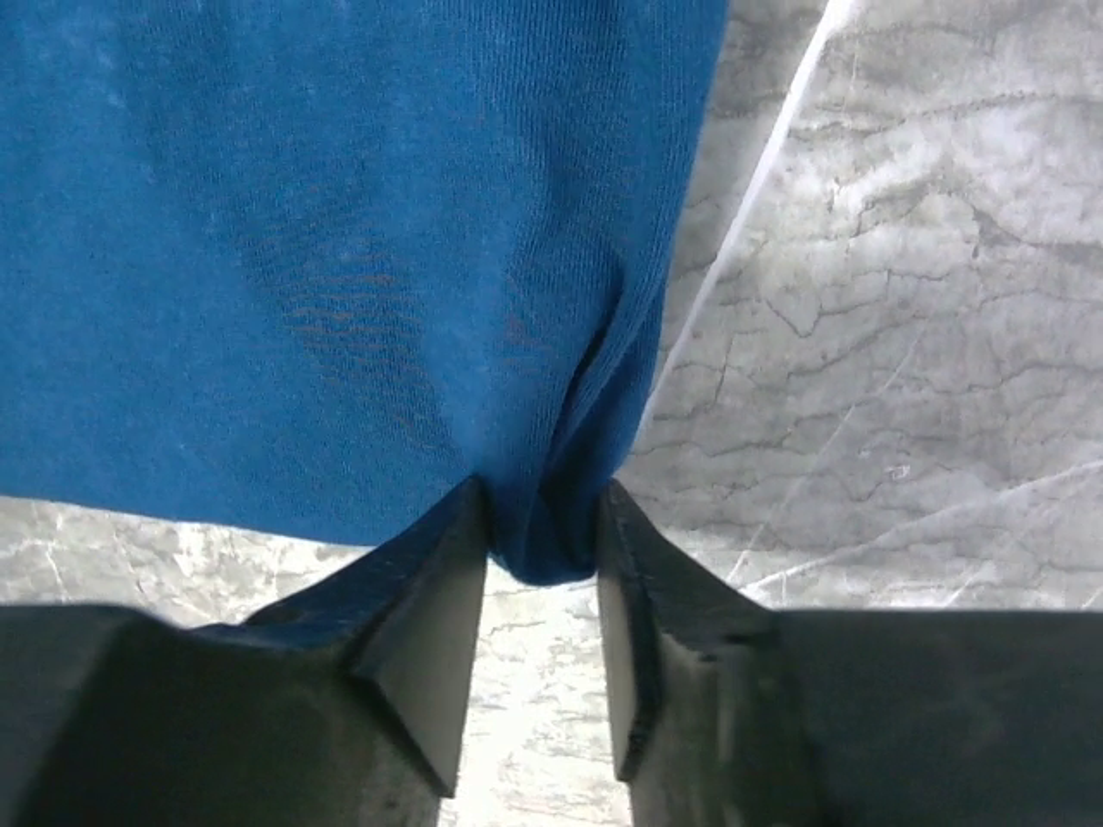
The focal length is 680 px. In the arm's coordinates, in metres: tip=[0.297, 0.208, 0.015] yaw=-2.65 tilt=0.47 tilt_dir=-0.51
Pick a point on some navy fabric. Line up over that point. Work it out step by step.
Navy fabric: pixel (335, 250)
Going straight down, the gripper lands at: (541, 494)
Offset right in the image ≈ -0.036 m
Offset up in the image ≈ 0.054 m
Image right, in the arm's axes = (cos(yaw), sin(yaw)) = (cos(-2.65), sin(-2.65)) = (-0.882, -0.472)
Image up, in the arm's axes = (-sin(yaw), cos(yaw)) = (0.472, -0.882)
Move = offset right × image right + offset up × image up = -0.036 × (-0.882, -0.472) + 0.054 × (0.472, -0.882) = (0.057, -0.031) m
Target = tip + move = (0.297, 0.208) + (0.057, -0.031) = (0.354, 0.177) m
Distance to move = √(0.057² + (-0.031)²) = 0.065 m
Lined up already (within 0.02 m)? 0.065 ≥ 0.02, so no
